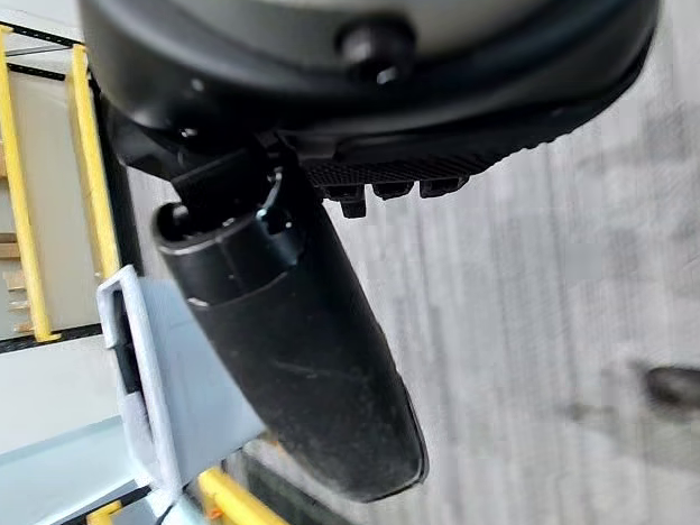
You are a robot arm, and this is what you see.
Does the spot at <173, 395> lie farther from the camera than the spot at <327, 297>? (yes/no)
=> Yes.
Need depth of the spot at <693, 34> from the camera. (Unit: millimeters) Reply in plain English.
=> Estimated at 427 millimetres.
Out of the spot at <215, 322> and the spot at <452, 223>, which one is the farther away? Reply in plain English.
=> The spot at <452, 223>, it's more distant.
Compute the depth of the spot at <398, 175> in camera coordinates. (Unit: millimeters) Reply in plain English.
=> Somewhere near 76 millimetres.
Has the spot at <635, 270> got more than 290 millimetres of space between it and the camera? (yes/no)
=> Yes.
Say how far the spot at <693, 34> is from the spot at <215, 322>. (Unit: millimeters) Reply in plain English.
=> roughly 664 millimetres
